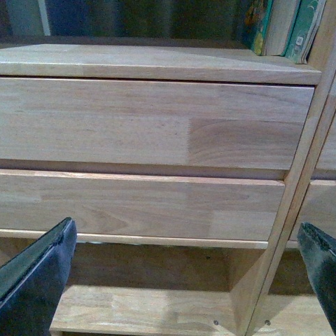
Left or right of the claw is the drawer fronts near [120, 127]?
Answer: Left.
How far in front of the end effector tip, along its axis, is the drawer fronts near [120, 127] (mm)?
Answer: Approximately 311 mm.
